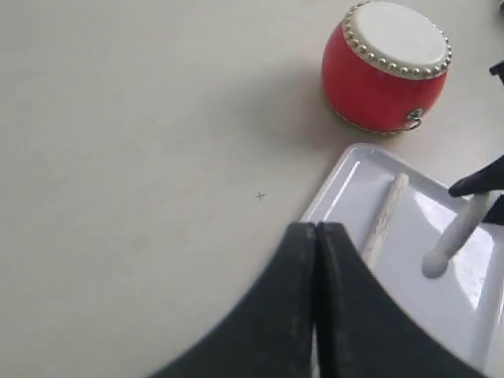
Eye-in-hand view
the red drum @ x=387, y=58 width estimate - 0.129 meters
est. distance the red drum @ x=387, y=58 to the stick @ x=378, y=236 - 0.171 meters
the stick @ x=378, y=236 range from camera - 0.459 meters
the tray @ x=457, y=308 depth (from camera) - 0.434 meters
